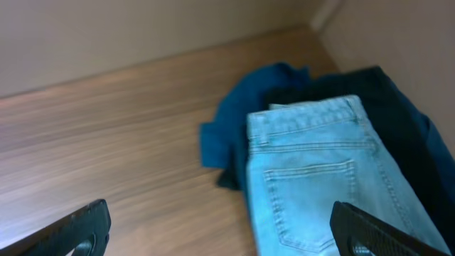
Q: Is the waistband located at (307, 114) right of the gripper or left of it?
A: right
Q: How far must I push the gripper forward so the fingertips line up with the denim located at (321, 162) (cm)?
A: 21.8 cm
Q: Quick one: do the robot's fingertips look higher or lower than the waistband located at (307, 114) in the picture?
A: lower
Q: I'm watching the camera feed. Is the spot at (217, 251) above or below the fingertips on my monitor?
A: below
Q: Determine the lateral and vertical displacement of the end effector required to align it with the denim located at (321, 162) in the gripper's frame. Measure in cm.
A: right 14.1 cm, down 11.8 cm
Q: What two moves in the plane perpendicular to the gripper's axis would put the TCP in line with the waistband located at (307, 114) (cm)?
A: right 12.6 cm, down 6.0 cm
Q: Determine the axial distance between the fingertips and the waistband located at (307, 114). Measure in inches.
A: 10.3 in
